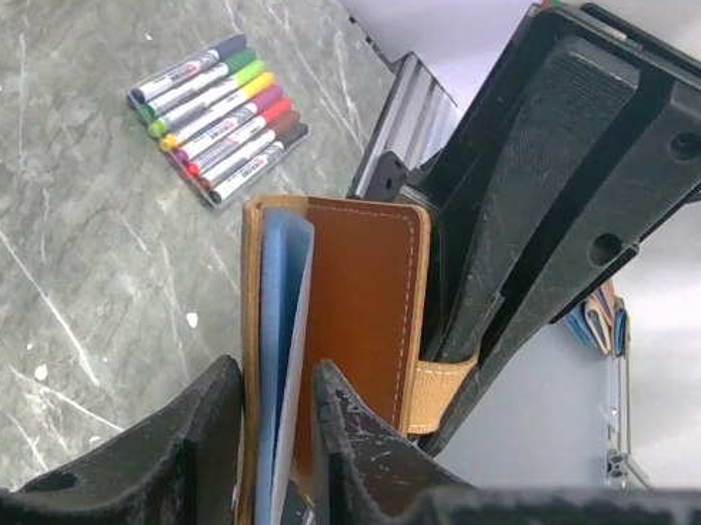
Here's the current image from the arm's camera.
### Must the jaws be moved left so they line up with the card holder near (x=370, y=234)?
no

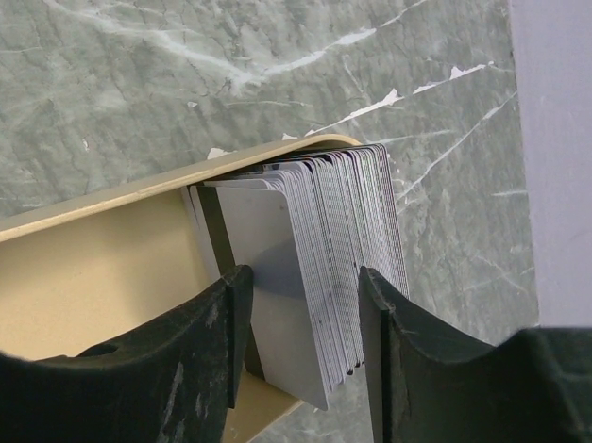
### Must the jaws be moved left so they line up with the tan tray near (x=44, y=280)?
yes

